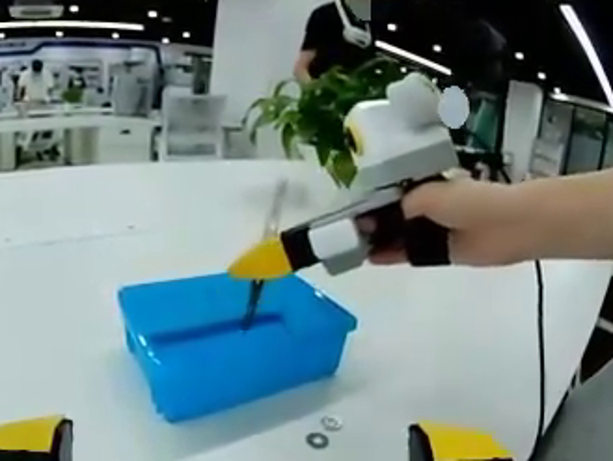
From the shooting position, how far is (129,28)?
4.341 meters

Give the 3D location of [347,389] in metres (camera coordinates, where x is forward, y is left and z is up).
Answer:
(0.305, -0.037, -0.129)

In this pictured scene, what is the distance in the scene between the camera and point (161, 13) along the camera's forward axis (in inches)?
174.66

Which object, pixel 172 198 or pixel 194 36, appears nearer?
pixel 172 198

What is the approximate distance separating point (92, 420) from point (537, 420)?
362mm

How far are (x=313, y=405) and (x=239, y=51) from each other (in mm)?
3489

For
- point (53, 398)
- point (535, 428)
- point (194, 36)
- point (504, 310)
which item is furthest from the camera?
point (194, 36)

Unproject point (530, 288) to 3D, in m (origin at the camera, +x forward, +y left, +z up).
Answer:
(0.571, -0.373, -0.092)

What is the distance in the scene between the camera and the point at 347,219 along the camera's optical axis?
256 millimetres

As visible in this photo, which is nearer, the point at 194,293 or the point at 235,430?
the point at 235,430

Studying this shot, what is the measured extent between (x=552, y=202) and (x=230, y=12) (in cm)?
382.0

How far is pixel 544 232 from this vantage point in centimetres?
22.5

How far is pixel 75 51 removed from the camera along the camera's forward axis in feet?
13.483

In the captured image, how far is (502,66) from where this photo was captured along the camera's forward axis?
1.712m

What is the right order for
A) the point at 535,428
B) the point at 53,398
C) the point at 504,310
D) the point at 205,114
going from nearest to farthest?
the point at 53,398 → the point at 535,428 → the point at 504,310 → the point at 205,114

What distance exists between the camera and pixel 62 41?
3.985 metres

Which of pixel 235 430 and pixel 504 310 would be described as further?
pixel 504 310

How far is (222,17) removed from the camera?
3416mm

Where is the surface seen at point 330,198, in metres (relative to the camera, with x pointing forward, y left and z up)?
(0.944, -0.059, 0.075)

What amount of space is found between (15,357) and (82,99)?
5169 mm

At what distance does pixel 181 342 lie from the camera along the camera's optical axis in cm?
32.2

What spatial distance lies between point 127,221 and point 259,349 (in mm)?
448

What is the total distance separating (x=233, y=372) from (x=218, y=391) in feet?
0.057
